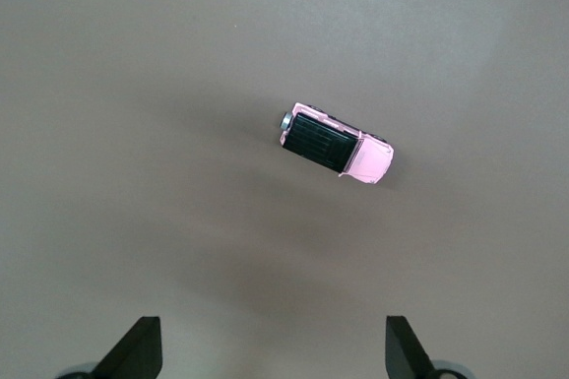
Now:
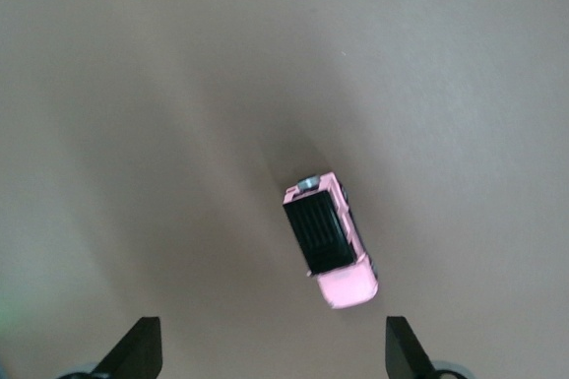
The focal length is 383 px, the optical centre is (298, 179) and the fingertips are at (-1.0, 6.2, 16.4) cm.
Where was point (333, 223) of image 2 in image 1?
[321, 128]
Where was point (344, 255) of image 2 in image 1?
[347, 142]
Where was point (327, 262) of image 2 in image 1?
[341, 156]
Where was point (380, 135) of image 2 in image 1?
[304, 52]
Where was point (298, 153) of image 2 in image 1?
[265, 112]
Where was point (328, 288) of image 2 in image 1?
[360, 173]
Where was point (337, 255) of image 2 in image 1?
[342, 145]
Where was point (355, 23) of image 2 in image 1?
[225, 0]
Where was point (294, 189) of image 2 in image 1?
[283, 134]
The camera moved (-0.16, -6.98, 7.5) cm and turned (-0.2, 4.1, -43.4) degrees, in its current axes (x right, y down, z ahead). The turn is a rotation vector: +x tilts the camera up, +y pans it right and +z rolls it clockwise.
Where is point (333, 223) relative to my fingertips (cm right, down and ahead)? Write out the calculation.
In image 1: (321, 128)
Lens distortion: small
Corrected for the turn = (321, 128) rotated by (0.2, -4.1, 43.4) degrees = (325, 147)
Disparity in y = 147 - 223 = -76 px
Pixels from centre = 147 - 179 = -32 px
Depth = (focal length · move down - pixels from centre · move ahead) / disparity = (383 · (-6.98) - (-32) · 7.5) / (-76) = (-2673.34 - (-240)) / (-76) = -2433.34 / (-76) = 32.0 cm
Right of the camera = (x - centre x) · depth / focal length = (333 - 298) · 32.0 / 383 = 2.9 cm
Down from the camera = (y - centre y) · depth / focal length = (223 - 179) · 32.0 / 383 = 3.7 cm
Offset = (right, down, depth) - fingertips = (2.9, 3.7, 32.0) - (-1.0, 6.2, 16.4) = (3.9, -2.5, 15.6) cm
If I closed now, would that point be between the fingertips? no
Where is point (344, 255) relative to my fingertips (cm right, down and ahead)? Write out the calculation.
In image 1: (347, 142)
Lens distortion: small
Corrected for the turn = (347, 142) rotated by (0.2, -4.1, 43.4) degrees = (334, 175)
Disparity in y = 175 - 255 = -80 px
Pixels from centre = 175 - 179 = -4 px
Depth = (focal length · move down - pixels from centre · move ahead) / disparity = (383 · (-6.98) - (-4) · 7.5) / (-80) = (-2673.34 - (-30)) / (-80) = -2643.34 / (-80) = 33.0 cm
Right of the camera = (x - centre x) · depth / focal length = (344 - 298) · 33.0 / 383 = 4.0 cm
Down from the camera = (y - centre y) · depth / focal length = (255 - 179) · 33.0 / 383 = 6.5 cm
Offset = (right, down, depth) - fingertips = (4.0, 6.5, 33.0) - (-1.0, 6.2, 16.4) = (5.0, 0.3, 16.6) cm
If I closed now, would that point be between the fingertips? no
